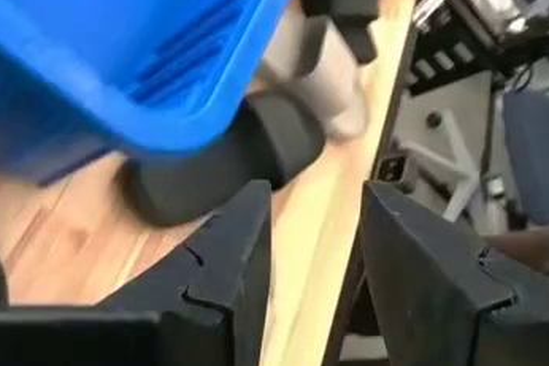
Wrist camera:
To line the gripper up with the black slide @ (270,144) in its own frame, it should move 2 centimetres to the left and 13 centimetres down.
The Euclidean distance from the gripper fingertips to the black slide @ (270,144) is 37 centimetres.
